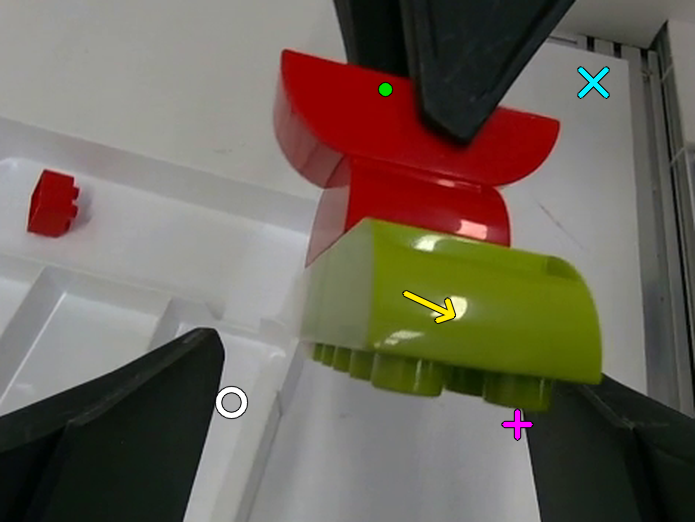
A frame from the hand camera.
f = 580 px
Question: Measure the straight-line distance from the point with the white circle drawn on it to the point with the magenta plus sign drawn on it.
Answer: approx. 18 centimetres

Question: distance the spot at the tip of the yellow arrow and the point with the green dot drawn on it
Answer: approx. 7 centimetres

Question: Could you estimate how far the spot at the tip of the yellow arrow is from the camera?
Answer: approx. 7 centimetres

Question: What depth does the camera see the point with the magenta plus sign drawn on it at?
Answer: approx. 36 centimetres

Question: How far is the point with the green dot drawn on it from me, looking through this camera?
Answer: approx. 12 centimetres

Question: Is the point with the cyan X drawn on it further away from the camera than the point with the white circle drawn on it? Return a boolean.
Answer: true

